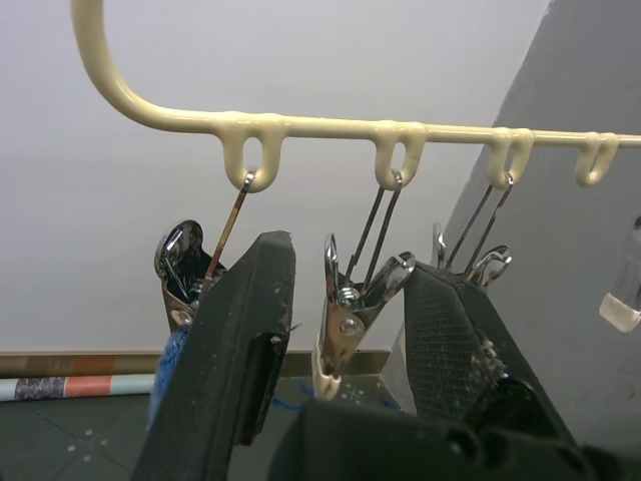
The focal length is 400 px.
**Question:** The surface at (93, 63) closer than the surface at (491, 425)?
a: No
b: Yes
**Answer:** a

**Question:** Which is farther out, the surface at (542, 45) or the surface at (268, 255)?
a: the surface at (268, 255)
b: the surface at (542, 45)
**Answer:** b

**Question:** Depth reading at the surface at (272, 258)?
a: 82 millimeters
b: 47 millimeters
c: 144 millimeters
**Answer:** a

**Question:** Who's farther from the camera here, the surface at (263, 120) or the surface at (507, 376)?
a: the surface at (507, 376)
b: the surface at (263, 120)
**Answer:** b

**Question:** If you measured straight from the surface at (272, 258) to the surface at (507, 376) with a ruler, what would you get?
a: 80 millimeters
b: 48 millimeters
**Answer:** b

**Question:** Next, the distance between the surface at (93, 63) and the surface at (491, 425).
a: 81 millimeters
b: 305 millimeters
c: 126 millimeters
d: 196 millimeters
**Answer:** c

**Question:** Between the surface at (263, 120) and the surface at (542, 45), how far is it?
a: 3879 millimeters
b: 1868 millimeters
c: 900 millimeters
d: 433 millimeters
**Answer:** c

